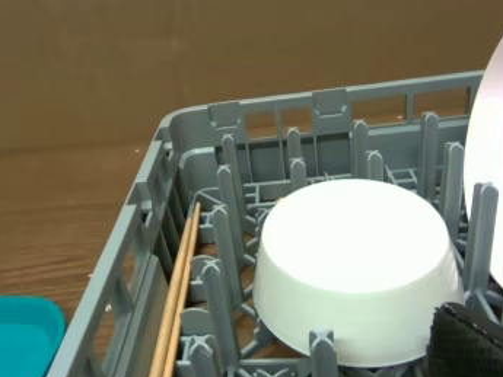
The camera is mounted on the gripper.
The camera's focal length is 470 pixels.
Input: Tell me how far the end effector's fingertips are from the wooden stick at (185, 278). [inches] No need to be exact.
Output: The fingertips are 11in from the wooden stick at (185, 278).
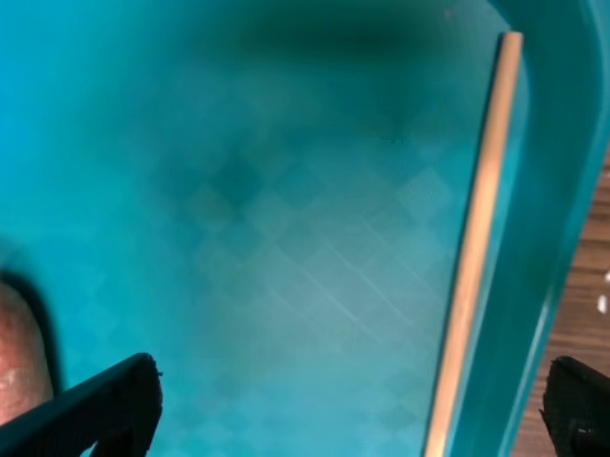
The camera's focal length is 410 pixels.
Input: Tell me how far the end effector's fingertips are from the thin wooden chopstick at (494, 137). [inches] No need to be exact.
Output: The fingertips are 3in from the thin wooden chopstick at (494, 137).
